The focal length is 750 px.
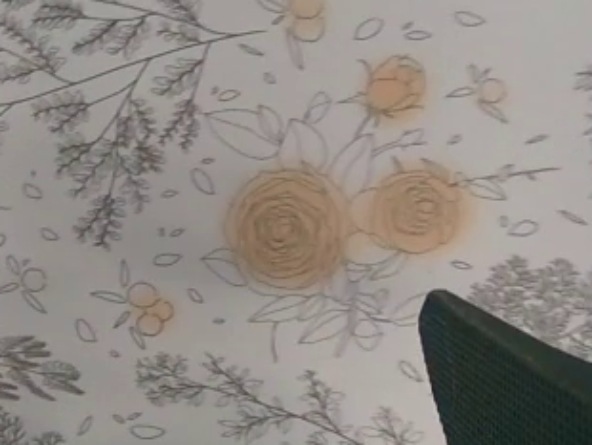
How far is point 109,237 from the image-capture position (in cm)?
24.0

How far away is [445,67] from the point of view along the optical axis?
0.786 ft

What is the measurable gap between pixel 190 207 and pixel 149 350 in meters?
0.05

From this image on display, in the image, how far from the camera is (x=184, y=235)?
0.788 feet

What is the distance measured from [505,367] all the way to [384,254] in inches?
5.14

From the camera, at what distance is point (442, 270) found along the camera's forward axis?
0.24 metres

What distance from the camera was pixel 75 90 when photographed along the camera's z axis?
237mm

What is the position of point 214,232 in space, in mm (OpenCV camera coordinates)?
(-26, 3, 240)

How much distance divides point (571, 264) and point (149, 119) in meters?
0.14

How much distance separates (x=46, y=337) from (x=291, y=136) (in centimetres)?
10.4

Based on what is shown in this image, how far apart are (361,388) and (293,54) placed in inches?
4.27

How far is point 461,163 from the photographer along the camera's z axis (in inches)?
9.49

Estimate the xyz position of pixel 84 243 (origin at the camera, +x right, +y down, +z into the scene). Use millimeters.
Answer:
(-69, 7, 239)

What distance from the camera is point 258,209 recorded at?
0.24 metres

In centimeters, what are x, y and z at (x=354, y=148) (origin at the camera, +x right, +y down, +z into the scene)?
(1.8, -2.3, 24.0)

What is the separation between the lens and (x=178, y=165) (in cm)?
23.9

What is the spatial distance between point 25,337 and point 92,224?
0.04 m

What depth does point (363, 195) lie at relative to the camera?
24.1cm
